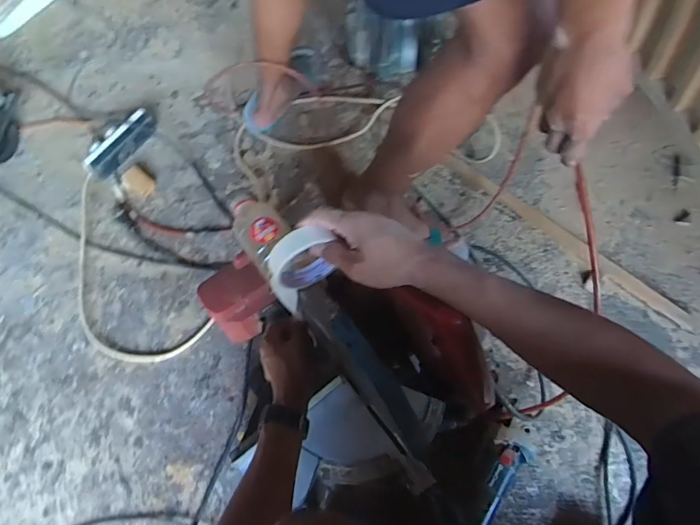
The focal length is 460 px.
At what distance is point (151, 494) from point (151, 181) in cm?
65.1

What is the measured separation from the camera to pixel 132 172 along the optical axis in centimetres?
103.3

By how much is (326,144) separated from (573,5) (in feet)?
2.26

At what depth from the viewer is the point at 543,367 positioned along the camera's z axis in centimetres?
43.3

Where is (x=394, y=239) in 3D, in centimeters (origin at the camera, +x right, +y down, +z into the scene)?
(4.2, -2.2, 44.2)

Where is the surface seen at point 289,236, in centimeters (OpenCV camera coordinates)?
(-6.6, -2.8, 49.3)

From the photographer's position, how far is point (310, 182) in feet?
3.29

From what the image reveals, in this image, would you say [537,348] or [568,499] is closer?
[537,348]

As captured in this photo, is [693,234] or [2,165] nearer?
[693,234]

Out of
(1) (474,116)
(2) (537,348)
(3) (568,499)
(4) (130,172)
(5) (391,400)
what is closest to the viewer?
(2) (537,348)

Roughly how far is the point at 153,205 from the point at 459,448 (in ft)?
2.62

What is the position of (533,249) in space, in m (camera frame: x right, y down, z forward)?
(0.357, -0.025, 0.915)

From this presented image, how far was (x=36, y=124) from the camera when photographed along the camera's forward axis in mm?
1093

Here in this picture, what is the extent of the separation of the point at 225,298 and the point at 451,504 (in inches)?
18.43

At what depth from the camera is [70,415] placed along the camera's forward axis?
0.81 m

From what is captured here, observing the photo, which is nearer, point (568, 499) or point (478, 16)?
point (478, 16)

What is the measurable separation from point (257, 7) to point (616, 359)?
0.73 m

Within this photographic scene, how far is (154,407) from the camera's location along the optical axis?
2.696 ft

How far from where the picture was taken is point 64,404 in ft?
2.69

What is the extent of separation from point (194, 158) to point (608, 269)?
2.963ft

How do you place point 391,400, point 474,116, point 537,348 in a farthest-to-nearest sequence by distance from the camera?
point 474,116, point 391,400, point 537,348

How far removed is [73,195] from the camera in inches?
39.81

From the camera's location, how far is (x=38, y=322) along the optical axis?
89.7cm
